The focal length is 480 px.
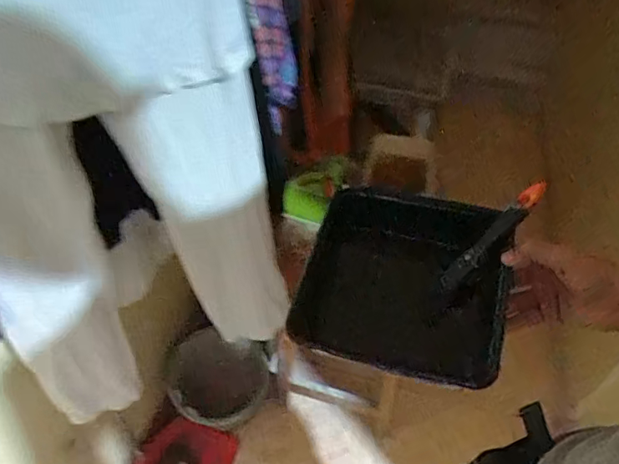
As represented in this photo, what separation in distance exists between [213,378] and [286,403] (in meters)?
0.253

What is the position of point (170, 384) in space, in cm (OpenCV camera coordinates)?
(-41.0, 45.1, 140.6)

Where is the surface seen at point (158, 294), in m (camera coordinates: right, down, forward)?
(-0.307, 0.126, 0.964)

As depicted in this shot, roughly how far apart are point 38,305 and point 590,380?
4.706ft

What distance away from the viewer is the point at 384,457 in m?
1.463

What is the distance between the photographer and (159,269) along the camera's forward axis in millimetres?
913

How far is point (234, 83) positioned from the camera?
64.4 cm

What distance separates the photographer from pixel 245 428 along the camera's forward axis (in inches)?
59.07

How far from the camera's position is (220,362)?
1505 mm

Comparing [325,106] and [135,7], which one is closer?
[135,7]

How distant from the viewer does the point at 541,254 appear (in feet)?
1.476

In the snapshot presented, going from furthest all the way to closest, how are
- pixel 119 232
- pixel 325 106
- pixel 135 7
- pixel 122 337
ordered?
pixel 325 106
pixel 122 337
pixel 119 232
pixel 135 7

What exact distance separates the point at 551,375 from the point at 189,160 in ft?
4.268

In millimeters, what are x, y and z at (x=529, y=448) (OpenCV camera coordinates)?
(223, 220, 483)

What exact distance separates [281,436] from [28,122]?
1281 millimetres

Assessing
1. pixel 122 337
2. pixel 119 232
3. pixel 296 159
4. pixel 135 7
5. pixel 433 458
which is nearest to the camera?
pixel 135 7

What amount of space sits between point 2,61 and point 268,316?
2.382ft

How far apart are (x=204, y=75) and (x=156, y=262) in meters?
0.422

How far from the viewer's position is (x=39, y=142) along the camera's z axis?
55.9 cm

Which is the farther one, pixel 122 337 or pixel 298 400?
pixel 298 400

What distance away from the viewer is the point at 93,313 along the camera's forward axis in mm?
826

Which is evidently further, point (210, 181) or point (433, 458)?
point (433, 458)

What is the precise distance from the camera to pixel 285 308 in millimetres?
1072
